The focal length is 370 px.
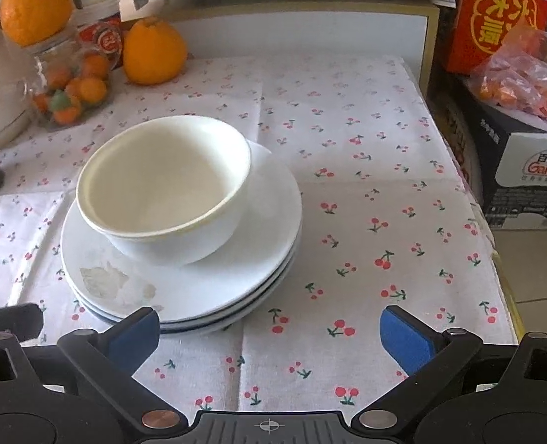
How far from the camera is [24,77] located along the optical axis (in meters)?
0.383

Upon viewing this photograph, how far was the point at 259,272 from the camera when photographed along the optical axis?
0.216 meters

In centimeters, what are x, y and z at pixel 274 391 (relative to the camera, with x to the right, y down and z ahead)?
(0.1, 10.2, 20.8)

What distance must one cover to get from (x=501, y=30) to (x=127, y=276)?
0.777m

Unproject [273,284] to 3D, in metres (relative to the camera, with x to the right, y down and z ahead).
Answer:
(0.000, 0.038, 0.225)

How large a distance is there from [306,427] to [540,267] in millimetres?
775

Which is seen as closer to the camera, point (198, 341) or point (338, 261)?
point (198, 341)

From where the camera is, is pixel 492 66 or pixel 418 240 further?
pixel 492 66

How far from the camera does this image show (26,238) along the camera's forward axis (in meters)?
0.305

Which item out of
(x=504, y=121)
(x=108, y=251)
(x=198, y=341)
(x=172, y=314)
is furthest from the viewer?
(x=504, y=121)

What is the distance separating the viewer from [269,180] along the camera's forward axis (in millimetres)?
271

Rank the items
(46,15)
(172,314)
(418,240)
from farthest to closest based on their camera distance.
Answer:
(46,15) → (418,240) → (172,314)

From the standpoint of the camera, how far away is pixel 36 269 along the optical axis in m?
0.279

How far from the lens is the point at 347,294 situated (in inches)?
9.95

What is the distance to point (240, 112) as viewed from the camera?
0.422 m

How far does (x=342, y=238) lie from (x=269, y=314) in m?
0.086

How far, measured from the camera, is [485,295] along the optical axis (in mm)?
240

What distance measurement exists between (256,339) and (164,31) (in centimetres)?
42.6

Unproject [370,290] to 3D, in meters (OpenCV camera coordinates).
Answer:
(0.069, 0.048, 0.253)

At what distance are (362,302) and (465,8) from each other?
0.636m

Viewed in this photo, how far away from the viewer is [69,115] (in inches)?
16.63

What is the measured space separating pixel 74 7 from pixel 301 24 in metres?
0.343

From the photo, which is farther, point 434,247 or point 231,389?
point 434,247
